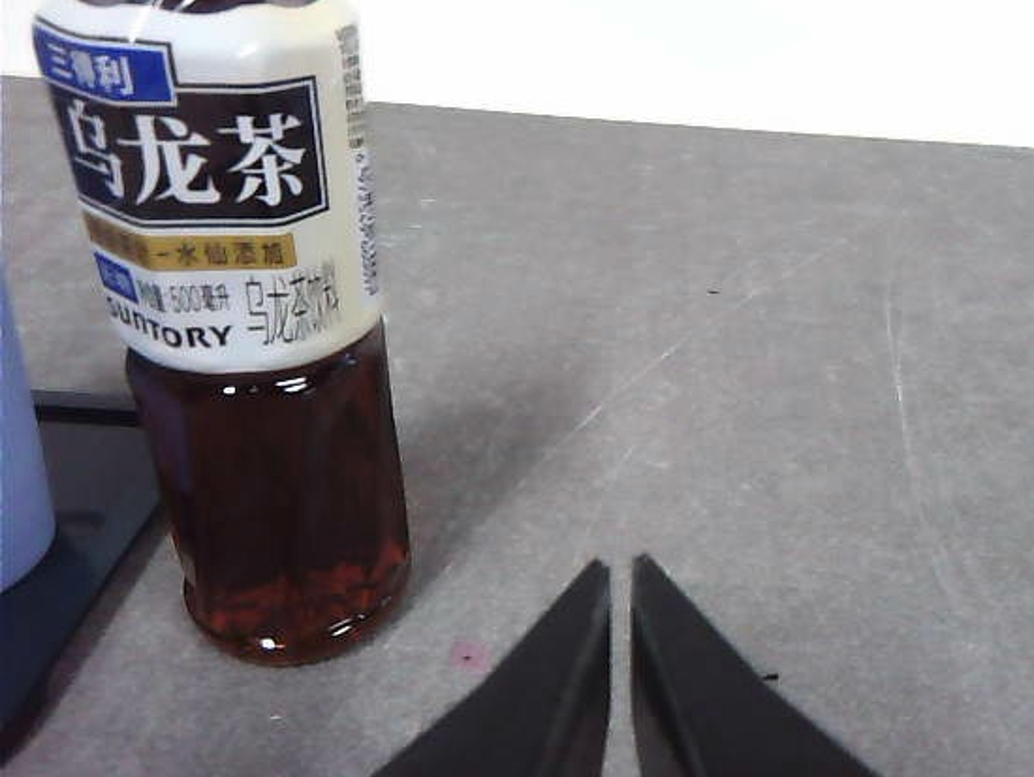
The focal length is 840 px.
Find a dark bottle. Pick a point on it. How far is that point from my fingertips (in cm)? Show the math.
Where the fingertips would meet: at (623, 586), depth ≈ 12.3 cm
Dark bottle: at (198, 57), depth ≈ 15.2 cm
Ahead = object depth − fingertip depth = 15.2 − 12.3 = 2.9 cm
Right of the fingertips ≈ -7.6 cm
Down from the fingertips ≈ -8.8 cm
Total distance = √(ahead² + right² + down²) = √(2.9² + (-7.6)² + (-8.8)²) = 12.0 cm
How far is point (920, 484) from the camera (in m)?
0.34
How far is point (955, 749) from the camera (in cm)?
23.8
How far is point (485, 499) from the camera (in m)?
0.31
